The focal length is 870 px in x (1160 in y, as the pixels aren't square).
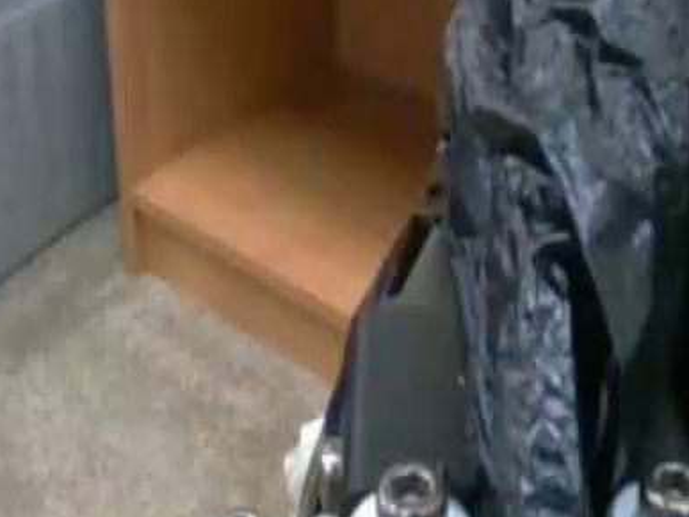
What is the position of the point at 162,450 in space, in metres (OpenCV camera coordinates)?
(-0.131, 0.105, 0.643)

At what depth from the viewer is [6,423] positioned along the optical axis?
2.143ft

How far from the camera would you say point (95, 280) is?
0.782 meters

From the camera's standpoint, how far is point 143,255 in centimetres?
78.8

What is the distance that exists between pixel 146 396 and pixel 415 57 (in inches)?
15.67

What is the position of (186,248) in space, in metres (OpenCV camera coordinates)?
(-0.135, -0.006, 0.758)

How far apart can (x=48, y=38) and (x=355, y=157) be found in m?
0.278

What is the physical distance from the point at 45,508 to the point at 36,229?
10.09 inches

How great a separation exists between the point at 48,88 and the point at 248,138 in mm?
177

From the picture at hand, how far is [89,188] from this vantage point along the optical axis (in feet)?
2.757

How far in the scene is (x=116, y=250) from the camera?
2.671 feet

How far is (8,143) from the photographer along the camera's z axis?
75.1 cm

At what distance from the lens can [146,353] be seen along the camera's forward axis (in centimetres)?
71.5

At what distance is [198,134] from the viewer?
0.816m

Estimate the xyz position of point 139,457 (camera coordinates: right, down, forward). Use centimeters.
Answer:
(-14.7, 10.8, 63.6)

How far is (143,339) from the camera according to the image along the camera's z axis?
72.5 cm
